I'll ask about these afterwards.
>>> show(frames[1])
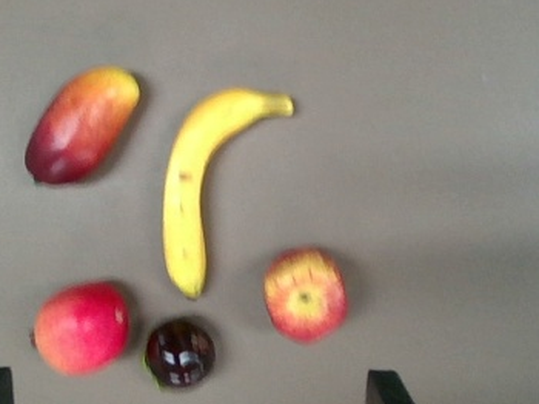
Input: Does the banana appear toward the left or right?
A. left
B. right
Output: A. left
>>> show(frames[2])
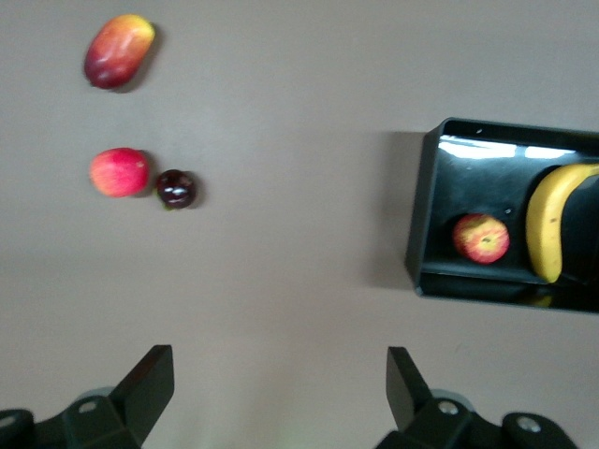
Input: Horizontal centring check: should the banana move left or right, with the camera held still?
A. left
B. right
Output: A. left
